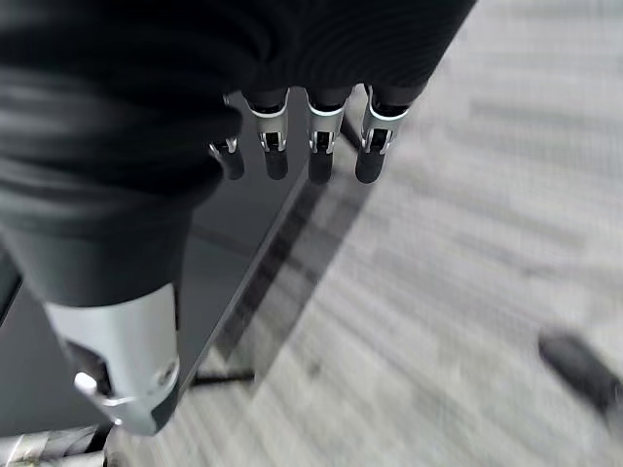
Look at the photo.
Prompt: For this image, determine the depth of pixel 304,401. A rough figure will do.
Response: That's 76cm.

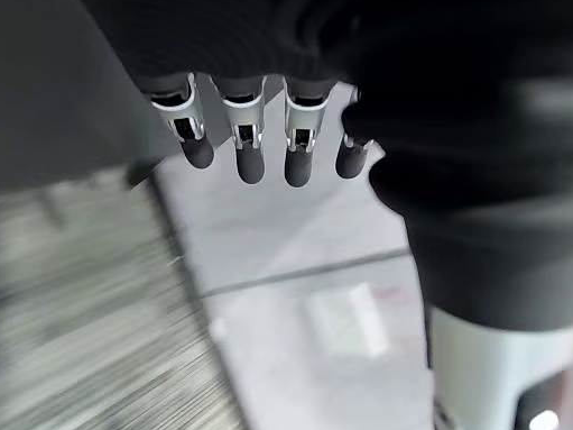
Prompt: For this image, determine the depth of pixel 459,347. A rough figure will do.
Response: That's 7cm.

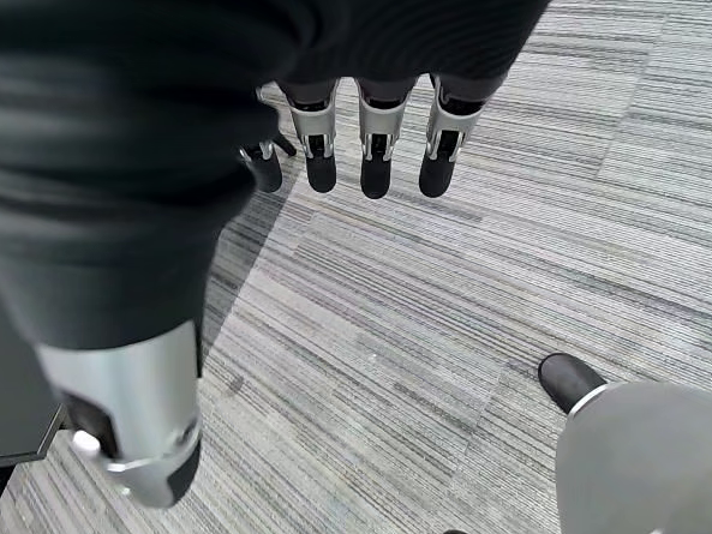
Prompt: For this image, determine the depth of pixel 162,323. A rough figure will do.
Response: That's 7cm.

